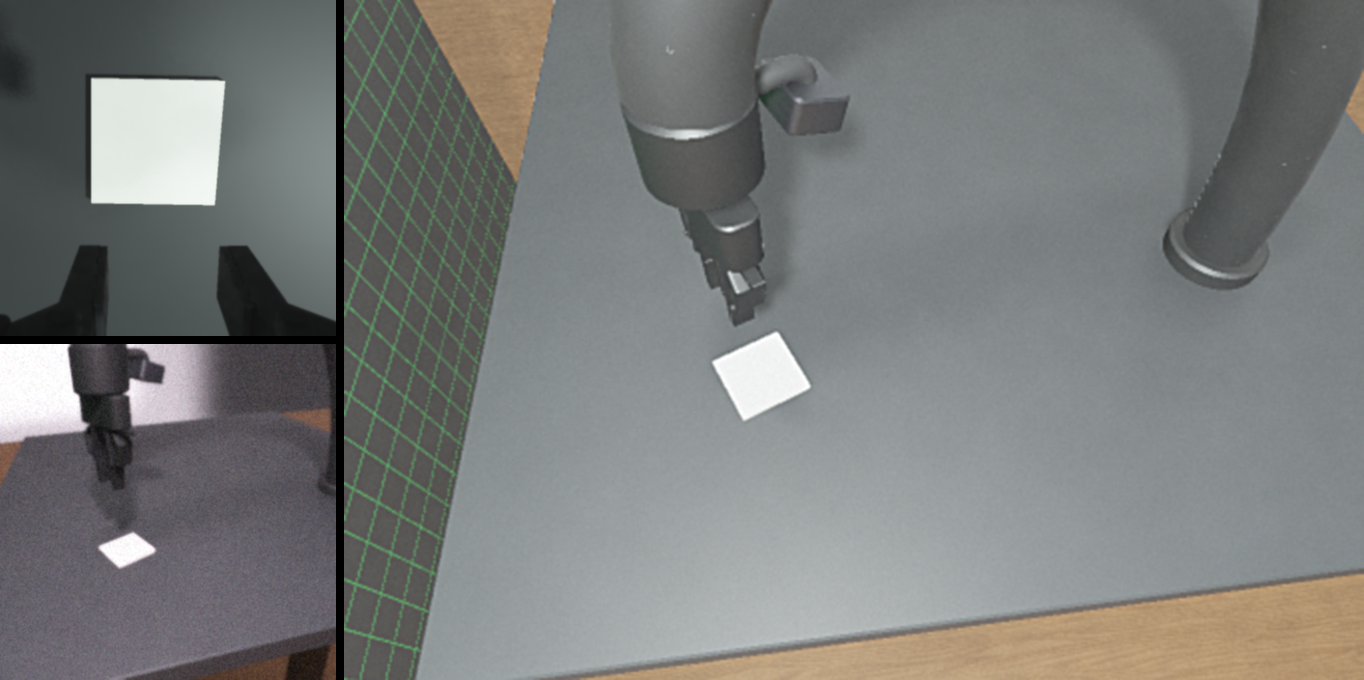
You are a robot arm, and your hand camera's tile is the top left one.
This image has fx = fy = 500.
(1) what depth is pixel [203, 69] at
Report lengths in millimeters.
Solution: 229 mm
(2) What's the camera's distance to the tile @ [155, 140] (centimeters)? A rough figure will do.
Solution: 23 cm
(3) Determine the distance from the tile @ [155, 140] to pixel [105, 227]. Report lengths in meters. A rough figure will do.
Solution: 0.05 m
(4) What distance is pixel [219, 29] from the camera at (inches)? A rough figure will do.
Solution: 9 in
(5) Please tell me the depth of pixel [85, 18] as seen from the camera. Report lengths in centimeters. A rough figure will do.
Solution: 22 cm
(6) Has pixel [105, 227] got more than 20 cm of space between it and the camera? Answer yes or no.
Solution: Yes
